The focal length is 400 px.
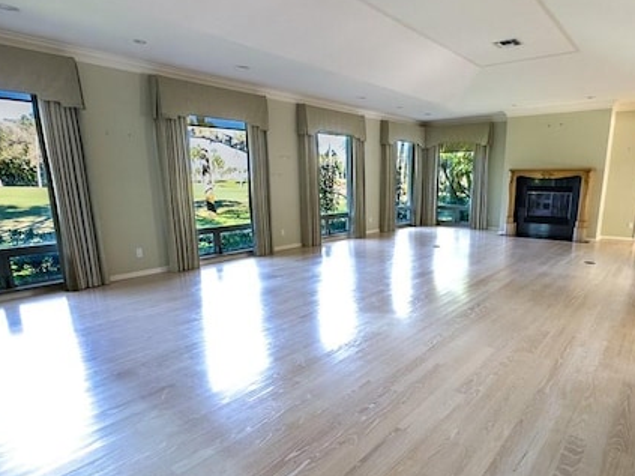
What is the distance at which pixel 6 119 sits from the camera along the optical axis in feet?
15.5

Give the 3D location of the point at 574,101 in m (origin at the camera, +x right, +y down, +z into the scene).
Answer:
(4.91, -2.59, 7.29)

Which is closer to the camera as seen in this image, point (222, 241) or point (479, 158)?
point (222, 241)

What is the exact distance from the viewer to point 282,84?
21.1ft

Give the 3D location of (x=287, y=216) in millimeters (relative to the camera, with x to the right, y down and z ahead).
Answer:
(-495, -352, 7461)

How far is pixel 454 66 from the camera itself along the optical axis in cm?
553

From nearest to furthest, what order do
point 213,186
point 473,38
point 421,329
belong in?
point 421,329 → point 473,38 → point 213,186

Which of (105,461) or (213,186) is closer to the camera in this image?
(105,461)

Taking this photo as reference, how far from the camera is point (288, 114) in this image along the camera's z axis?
7268 mm

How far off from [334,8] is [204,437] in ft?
12.0

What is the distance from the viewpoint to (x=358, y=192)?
8487 mm

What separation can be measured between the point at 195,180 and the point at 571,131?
7.21 metres

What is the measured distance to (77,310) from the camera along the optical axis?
424 centimetres

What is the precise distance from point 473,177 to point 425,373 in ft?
25.4

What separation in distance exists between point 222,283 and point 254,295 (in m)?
0.77

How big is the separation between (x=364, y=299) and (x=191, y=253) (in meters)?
2.88

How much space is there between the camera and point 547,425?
1.90 metres

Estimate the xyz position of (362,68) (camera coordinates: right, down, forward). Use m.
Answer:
(0.62, -2.19, 5.38)

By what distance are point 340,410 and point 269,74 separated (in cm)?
482

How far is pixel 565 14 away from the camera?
353 cm

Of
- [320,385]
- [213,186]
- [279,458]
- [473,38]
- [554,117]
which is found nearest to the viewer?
[279,458]

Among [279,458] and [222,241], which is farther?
[222,241]

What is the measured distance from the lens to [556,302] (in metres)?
3.86
